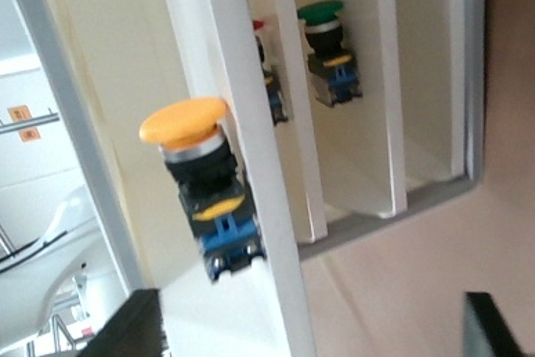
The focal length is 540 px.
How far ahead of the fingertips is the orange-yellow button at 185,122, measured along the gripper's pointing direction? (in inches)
4.9 in.
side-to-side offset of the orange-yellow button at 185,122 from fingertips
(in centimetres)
7.5 cm left.
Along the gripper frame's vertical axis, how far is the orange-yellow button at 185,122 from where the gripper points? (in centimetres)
5.1 cm up.
